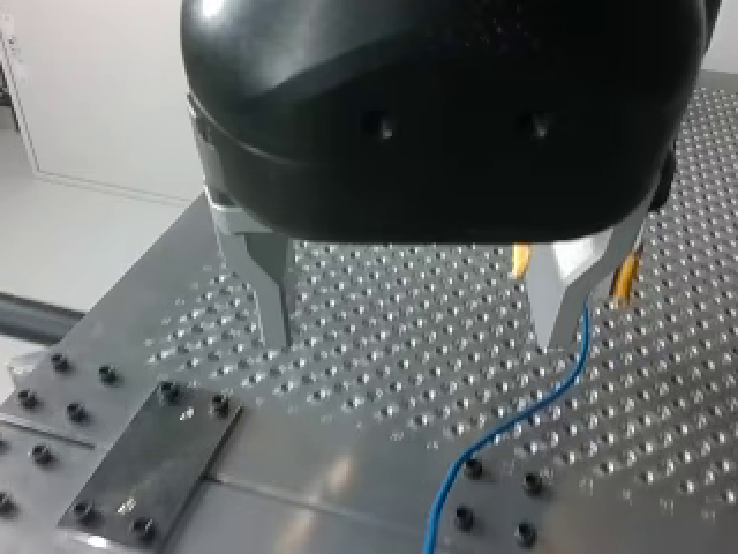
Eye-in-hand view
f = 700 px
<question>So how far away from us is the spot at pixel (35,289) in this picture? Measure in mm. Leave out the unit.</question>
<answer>1526</answer>
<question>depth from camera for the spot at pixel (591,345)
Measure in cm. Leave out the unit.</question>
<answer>44</answer>
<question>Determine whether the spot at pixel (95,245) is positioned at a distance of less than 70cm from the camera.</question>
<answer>No.</answer>
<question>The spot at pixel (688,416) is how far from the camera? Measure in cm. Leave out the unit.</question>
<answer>40</answer>
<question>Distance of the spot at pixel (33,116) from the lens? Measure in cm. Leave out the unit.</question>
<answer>178</answer>
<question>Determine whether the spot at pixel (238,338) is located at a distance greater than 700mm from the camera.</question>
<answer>No.</answer>
